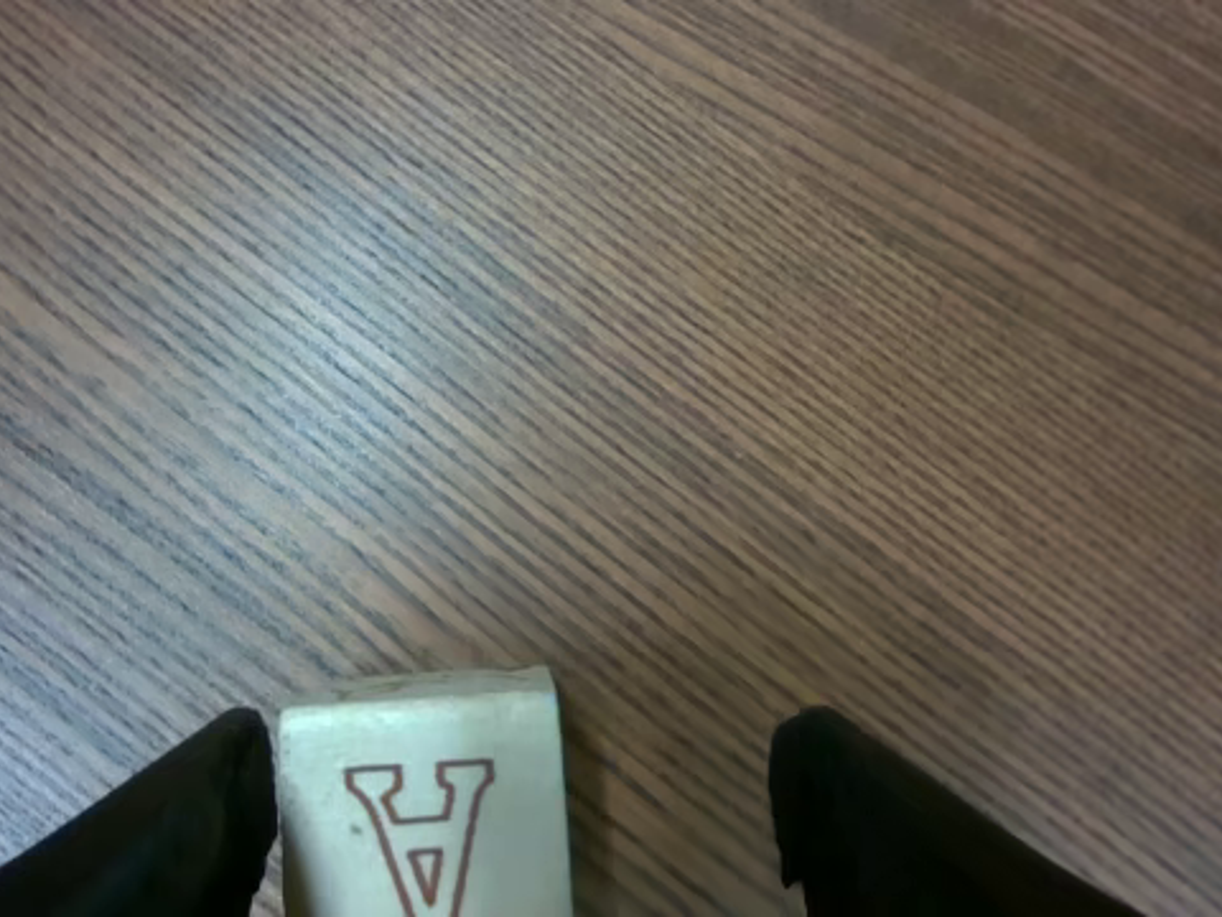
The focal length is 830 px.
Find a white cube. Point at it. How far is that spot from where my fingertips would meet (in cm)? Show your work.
Where the fingertips would meet: at (527, 753), depth ~ 9.5 cm
White cube: at (418, 778), depth ~ 9.1 cm
Ahead = object depth - fingertip depth = 9.1 - 9.5 = -0.4 cm
Right of the fingertips ~ -1.2 cm
Down from the fingertips ~ 0.1 cm
Distance = sqrt(ahead**2 + right**2 + down**2) = sqrt((-0.4)**2 + (-1.2)**2 + 0.1**2) = 1.3 cm
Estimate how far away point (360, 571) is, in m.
0.121
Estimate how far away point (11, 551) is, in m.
0.121
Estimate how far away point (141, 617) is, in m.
0.119
